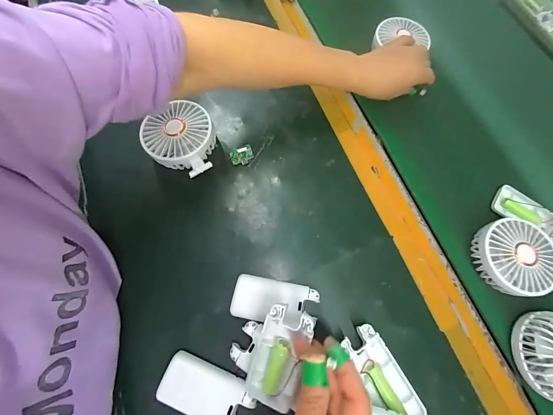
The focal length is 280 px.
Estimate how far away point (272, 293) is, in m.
0.302
